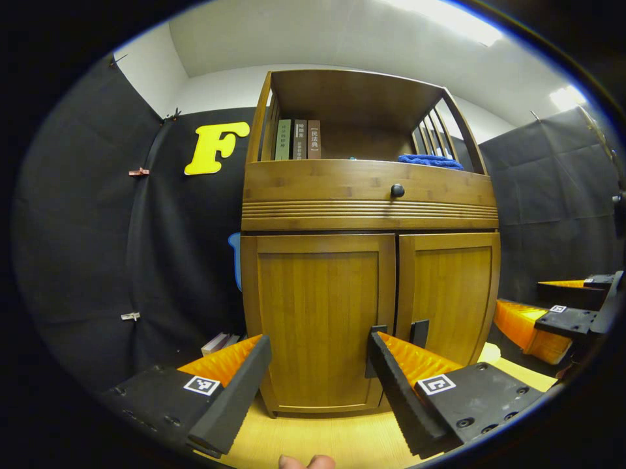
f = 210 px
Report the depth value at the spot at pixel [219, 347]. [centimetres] 49.6 cm
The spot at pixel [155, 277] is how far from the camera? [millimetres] 702 mm
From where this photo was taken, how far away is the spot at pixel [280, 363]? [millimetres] 351 mm
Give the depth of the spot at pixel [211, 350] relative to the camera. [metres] 0.462 m
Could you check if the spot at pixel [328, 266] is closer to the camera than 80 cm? yes
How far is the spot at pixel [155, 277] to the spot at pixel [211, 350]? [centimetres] 49.0 cm
